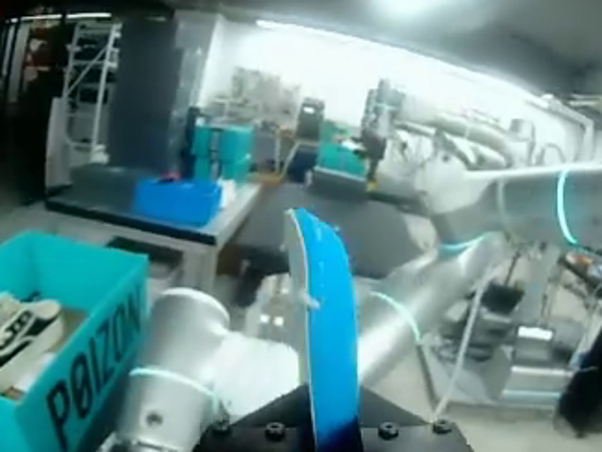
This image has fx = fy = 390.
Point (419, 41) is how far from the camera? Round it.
4.8m.
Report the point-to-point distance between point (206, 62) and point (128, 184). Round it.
4.7m.
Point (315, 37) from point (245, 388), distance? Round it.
5.6m.
